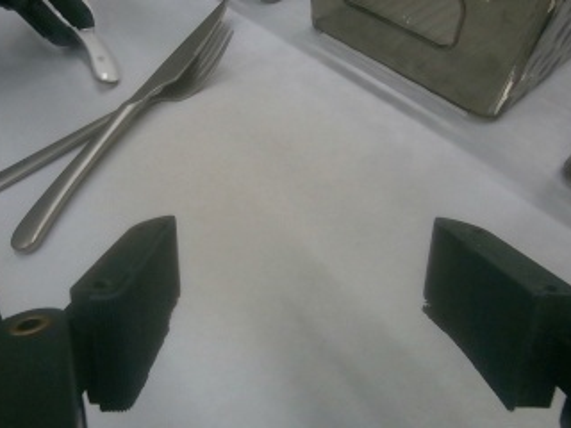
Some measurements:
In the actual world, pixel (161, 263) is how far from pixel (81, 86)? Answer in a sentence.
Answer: I get 24.6 centimeters.
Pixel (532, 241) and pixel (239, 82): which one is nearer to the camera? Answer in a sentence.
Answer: Pixel (532, 241) is closest.
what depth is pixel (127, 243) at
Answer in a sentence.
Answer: It's roughly 8.3 centimeters from the lens.
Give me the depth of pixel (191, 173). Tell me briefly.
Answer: 22.0 centimeters from the camera.
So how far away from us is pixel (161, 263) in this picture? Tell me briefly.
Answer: 8.5 centimeters, roughly.
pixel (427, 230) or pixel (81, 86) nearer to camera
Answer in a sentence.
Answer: The closer one is pixel (427, 230).
